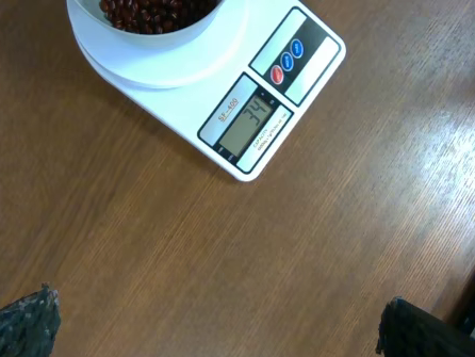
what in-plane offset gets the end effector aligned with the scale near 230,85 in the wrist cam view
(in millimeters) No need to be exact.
4 mm to the right, 25 mm up

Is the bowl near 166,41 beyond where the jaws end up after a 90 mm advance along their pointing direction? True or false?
True

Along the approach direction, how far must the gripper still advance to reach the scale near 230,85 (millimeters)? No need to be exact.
227 mm

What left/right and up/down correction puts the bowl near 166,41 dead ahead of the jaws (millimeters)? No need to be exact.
41 mm to the left, 61 mm up

